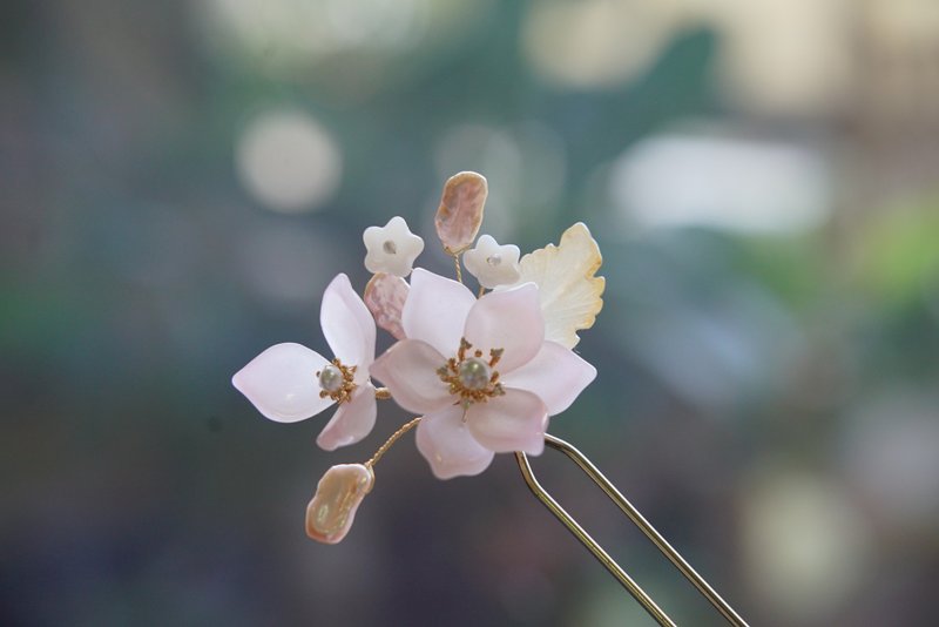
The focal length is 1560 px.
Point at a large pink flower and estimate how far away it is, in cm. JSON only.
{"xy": [477, 372], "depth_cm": 26.3}
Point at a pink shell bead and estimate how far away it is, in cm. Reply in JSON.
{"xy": [460, 210], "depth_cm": 27.6}
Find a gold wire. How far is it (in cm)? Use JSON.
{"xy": [391, 442], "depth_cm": 27.8}
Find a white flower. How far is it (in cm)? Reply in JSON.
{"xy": [321, 376], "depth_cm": 26.8}
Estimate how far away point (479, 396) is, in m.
0.266
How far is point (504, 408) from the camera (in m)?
0.264
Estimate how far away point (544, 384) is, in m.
0.271
